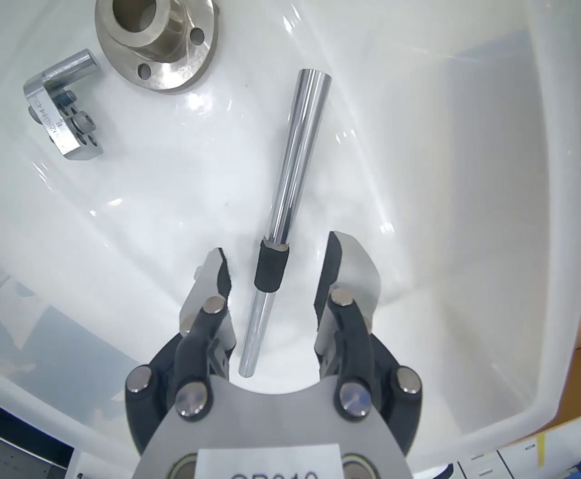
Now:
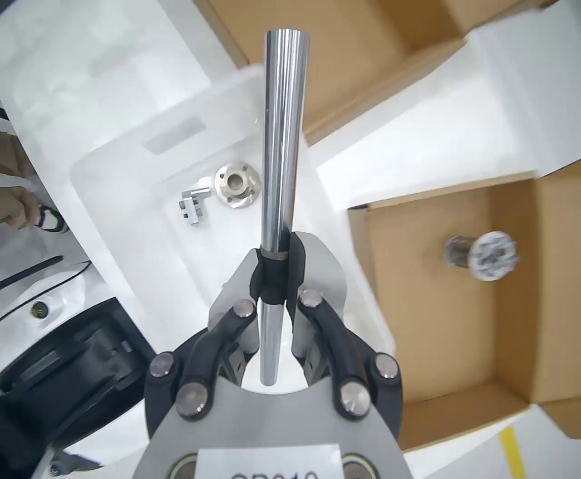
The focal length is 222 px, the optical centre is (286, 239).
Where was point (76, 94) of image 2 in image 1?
out of view
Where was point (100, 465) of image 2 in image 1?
hidden
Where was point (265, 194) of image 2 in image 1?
moved
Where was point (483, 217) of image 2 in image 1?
out of view
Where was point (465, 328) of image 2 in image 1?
out of view
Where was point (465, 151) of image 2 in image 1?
out of view
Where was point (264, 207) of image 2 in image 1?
moved
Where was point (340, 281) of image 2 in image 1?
moved
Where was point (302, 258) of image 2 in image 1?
moved
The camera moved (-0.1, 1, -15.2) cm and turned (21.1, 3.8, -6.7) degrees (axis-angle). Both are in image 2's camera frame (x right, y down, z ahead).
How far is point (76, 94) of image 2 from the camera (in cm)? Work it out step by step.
Same point in image 1: out of view, so can't triangulate
Depth by eye: about 25.6 cm
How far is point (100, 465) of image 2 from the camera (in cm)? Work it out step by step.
Same point in image 1: hidden, so can't triangulate
Depth by eye: about 53.5 cm
